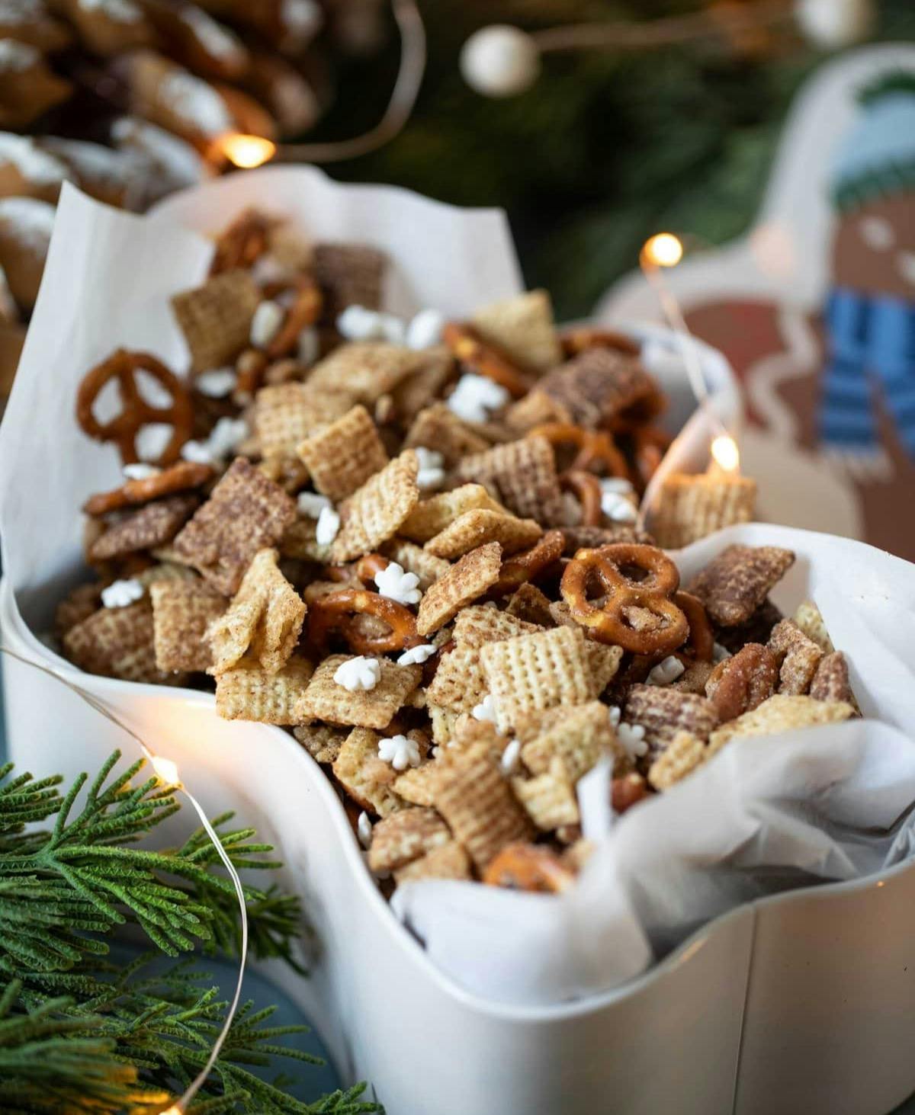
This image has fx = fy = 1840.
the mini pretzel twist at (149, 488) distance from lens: 15.9 inches
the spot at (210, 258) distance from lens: 17.8 inches
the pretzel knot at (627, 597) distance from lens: 14.3 inches
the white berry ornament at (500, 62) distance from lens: 21.4 inches
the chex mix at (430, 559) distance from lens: 14.9 inches
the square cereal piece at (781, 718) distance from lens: 13.3 inches
